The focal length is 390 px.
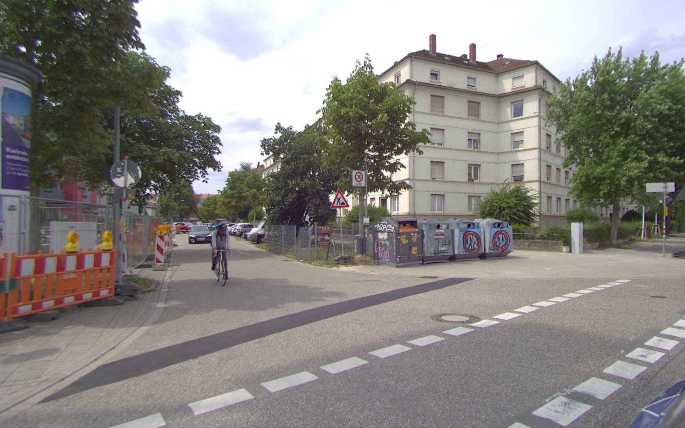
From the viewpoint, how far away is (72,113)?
29.5ft

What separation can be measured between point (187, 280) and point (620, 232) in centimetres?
2844

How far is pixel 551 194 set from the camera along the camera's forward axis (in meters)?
38.9

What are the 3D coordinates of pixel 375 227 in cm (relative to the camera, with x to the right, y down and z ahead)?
(131, 51, 1537)

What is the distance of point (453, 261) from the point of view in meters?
15.2

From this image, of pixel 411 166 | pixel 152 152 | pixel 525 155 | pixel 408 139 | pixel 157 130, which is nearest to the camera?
pixel 408 139

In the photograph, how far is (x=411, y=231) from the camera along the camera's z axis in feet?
47.6

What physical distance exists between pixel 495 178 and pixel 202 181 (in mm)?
28385

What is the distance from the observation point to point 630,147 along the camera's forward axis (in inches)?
809

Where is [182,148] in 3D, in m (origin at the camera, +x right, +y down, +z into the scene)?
(-9.07, -3.59, 22.10)

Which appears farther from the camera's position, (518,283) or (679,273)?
(679,273)

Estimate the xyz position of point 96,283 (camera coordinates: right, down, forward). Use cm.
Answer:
(-601, 163, 951)

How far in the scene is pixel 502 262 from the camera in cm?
1432

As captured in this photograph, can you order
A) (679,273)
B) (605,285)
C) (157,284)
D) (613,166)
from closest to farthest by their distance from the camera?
(605,285) → (157,284) → (679,273) → (613,166)

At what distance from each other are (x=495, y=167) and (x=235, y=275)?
33.4 meters

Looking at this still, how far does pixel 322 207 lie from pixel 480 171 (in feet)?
71.4

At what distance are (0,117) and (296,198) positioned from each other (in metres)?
16.4

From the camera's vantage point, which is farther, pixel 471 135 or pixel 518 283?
pixel 471 135

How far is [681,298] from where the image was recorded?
23.9ft

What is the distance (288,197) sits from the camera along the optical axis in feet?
76.9

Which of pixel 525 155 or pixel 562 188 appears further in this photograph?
pixel 562 188

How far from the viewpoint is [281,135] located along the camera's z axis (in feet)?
72.1

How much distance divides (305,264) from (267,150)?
31.5ft
